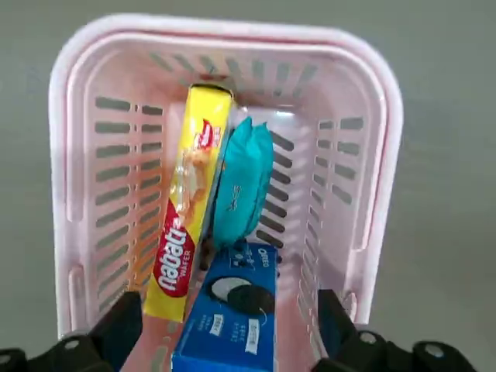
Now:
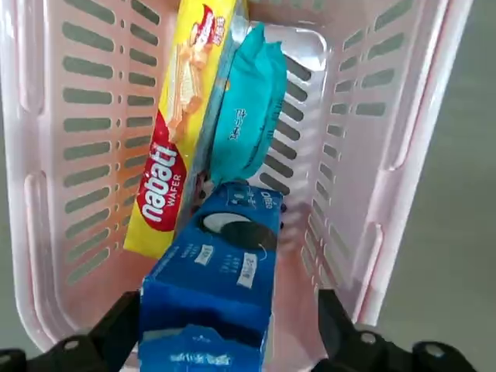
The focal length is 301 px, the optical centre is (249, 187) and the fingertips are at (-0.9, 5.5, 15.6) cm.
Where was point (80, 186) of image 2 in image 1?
[108, 268]
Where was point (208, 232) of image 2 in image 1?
[217, 301]
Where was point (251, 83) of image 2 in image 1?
[244, 164]
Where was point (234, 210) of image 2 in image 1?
[236, 273]
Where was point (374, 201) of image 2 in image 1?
[349, 274]
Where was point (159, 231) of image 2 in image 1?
[174, 297]
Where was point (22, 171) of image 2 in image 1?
[66, 269]
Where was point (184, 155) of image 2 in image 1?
[193, 234]
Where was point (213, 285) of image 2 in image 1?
[226, 354]
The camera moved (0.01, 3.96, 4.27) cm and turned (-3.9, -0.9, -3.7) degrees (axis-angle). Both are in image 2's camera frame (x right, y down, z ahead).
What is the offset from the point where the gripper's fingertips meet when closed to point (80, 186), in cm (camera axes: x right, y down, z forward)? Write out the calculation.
Same point in image 1: (108, 268)
Lens distortion: small
Corrected for the turn = (108, 268) rotated by (3.9, 0.9, 3.7) degrees = (112, 237)
Disparity in y = 237 - 186 = 51 px
Pixels from centre = 237 - 187 = 50 px
Depth = (focal length * move down - pixels from centre * move ahead) / disparity = (301 * 3.96 - 50 * 4.27) / 51 = (1191.96 - 213.5) / 51 = 978.46 / 51 = 19.2 cm
Right of the camera = (x - centre x) * depth / focal length = (80 - 249) * 19.2 / 301 = -10.8 cm
Down from the camera = (y - centre y) * depth / focal length = (186 - 187) * 19.2 / 301 = -0.1 cm
Offset = (right, down, depth) - fingertips = (-10.8, -0.1, 19.2) - (-0.9, 5.5, 15.6) = (-9.9, -5.6, 3.6) cm
Would the fingertips close on that exact spot? no
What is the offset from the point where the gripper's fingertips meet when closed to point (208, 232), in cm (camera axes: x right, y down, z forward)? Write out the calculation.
Same point in image 1: (217, 301)
Lens distortion: small
Corrected for the turn = (217, 301) rotated by (3.9, 0.9, 3.7) degrees = (216, 276)
Disparity in y = 276 - 232 = 44 px
Pixels from centre = 276 - 187 = 89 px
Depth = (focal length * move down - pixels from centre * move ahead) / disparity = (301 * 3.96 - 89 * 4.27) / 44 = (1191.96 - 380.03) / 44 = 811.93 / 44 = 18.5 cm
Right of the camera = (x - centre x) * depth / focal length = (208 - 249) * 18.5 / 301 = -2.5 cm
Down from the camera = (y - centre y) * depth / focal length = (232 - 187) * 18.5 / 301 = 2.8 cm
Offset = (right, down, depth) - fingertips = (-2.5, 2.8, 18.5) - (-0.9, 5.5, 15.6) = (-1.6, -2.7, 2.9) cm
Would the fingertips close on that exact spot? no
